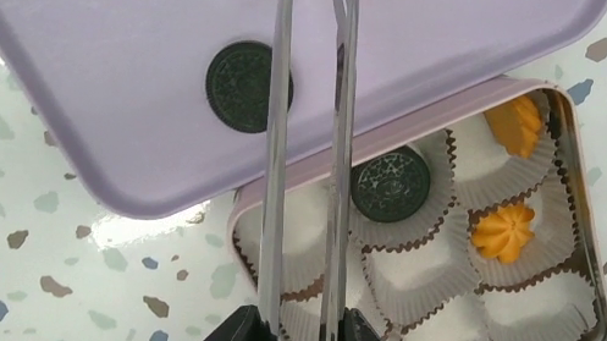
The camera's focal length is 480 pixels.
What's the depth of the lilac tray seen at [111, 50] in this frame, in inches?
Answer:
Roughly 9.6 in
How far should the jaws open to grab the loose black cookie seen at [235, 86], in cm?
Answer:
Roughly 3.2 cm
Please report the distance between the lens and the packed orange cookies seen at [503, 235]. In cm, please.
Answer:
Roughly 28.6 cm
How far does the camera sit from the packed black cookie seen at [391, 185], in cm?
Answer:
Roughly 27.0 cm
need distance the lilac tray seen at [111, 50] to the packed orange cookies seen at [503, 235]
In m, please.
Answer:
Roughly 0.242 m
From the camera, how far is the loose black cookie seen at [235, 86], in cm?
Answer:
Roughly 24.5 cm
